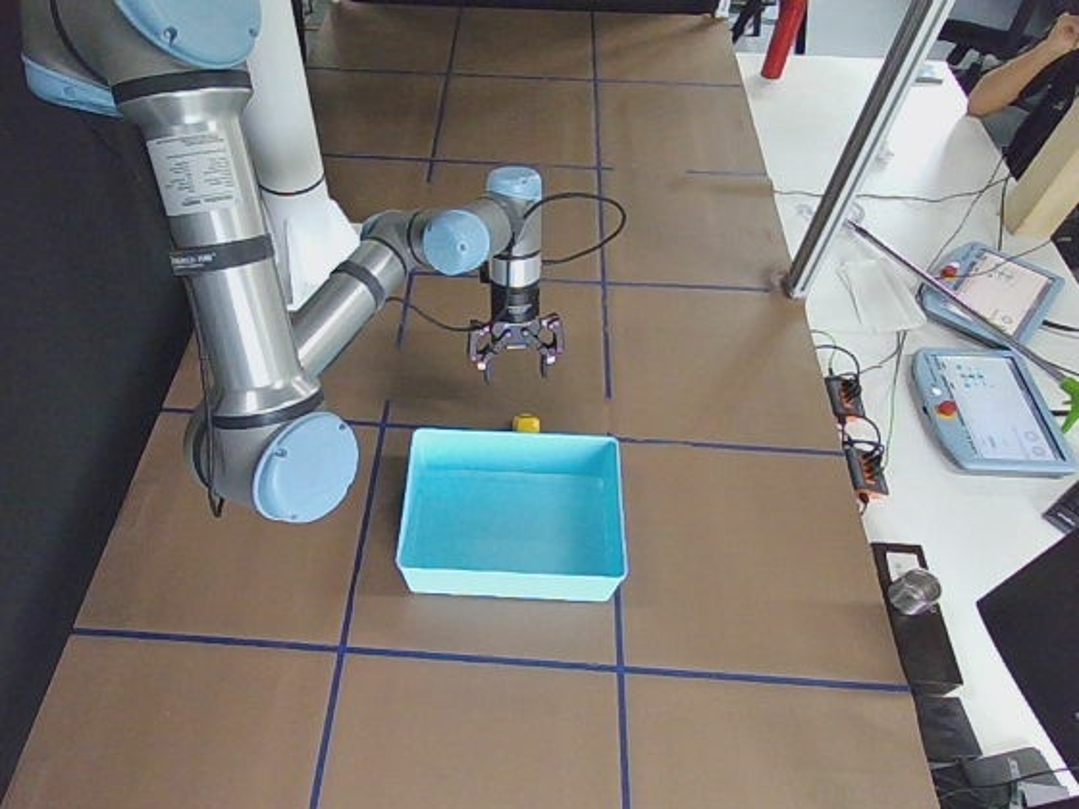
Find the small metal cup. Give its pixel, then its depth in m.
(912, 592), 1.083 m
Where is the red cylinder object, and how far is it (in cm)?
(785, 29), 201.8 cm
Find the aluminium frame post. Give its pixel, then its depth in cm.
(918, 31), 102.1 cm
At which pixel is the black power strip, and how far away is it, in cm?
(868, 478), 127.6 cm
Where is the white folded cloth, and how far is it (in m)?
(871, 293), 1.592 m
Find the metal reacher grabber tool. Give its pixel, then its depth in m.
(1076, 395), 1.329 m
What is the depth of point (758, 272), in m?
1.487
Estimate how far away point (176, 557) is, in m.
1.112
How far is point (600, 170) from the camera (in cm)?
169.5
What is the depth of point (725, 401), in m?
1.291
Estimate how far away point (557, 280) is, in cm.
147.3
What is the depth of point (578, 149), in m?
1.745
